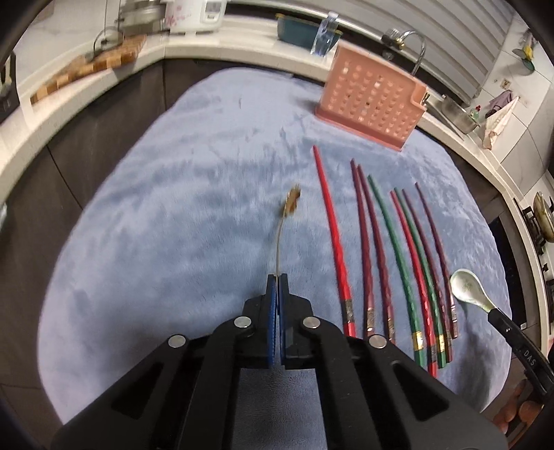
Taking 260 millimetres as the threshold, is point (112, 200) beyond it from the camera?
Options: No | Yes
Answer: No
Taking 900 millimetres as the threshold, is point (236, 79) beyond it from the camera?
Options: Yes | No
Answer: No
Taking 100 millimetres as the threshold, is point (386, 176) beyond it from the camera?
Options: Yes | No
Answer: Yes
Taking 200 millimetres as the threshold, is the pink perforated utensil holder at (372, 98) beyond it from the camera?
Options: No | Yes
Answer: Yes
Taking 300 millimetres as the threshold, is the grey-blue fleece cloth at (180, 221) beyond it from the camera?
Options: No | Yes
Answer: No
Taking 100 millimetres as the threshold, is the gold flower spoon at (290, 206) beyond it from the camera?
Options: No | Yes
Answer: Yes
